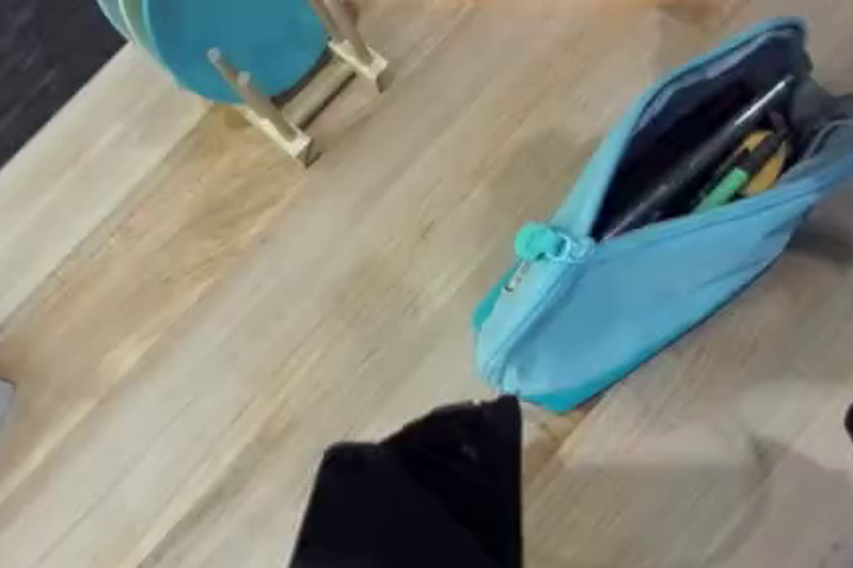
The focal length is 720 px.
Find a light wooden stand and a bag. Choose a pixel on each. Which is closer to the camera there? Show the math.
Light wooden stand: pixel (281, 121), depth ≈ 42.1 cm
Bag: pixel (597, 298), depth ≈ 33.4 cm
Depths: 33.4 < 42.1
Answer: bag
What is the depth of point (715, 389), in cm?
38.7
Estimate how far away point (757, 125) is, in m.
0.387
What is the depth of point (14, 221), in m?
0.467
